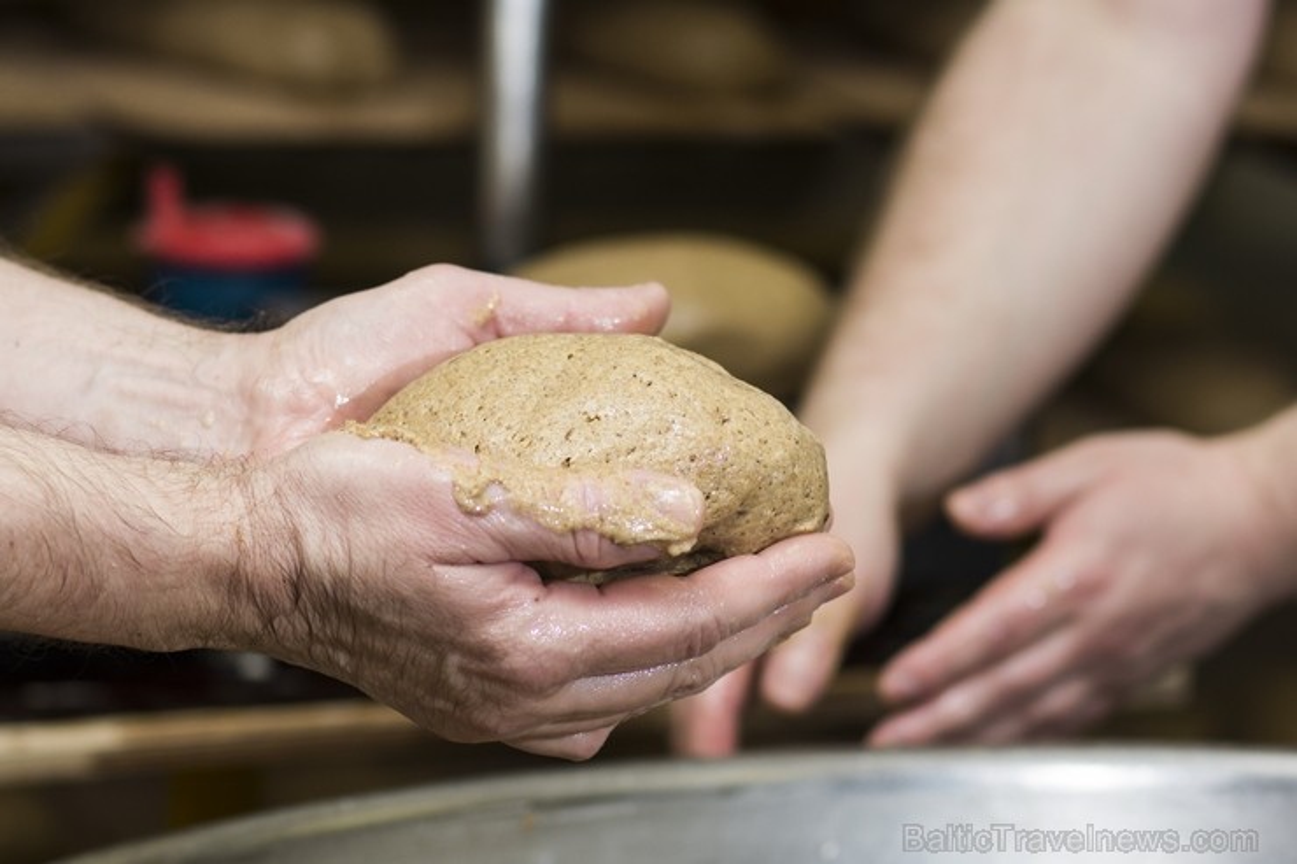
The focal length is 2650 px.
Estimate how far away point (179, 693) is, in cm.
121.9
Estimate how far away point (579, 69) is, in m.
1.779
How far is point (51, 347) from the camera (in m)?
0.926
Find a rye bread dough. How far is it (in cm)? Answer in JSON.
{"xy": [619, 437], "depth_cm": 84.0}
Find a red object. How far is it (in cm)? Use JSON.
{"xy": [223, 232], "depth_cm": 151.9}
